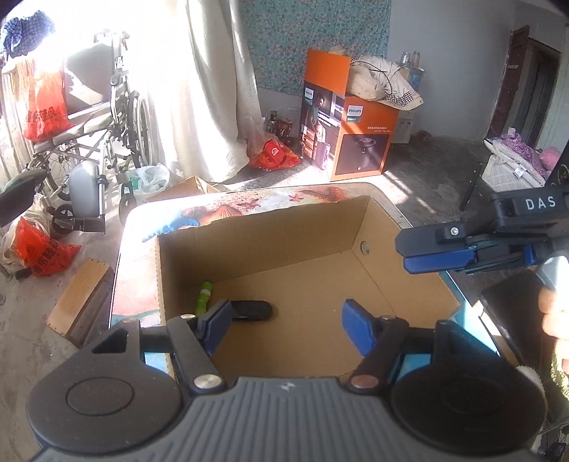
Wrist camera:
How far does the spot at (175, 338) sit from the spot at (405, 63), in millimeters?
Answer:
Approx. 2353 millimeters
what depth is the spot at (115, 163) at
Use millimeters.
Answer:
Approx. 942 millimeters
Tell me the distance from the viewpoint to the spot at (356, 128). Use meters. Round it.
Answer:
Approx. 1.31 meters
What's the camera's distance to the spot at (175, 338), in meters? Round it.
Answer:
Approx. 0.08 meters
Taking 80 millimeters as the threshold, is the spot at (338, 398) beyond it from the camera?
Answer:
No
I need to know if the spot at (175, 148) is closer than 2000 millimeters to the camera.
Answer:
Yes
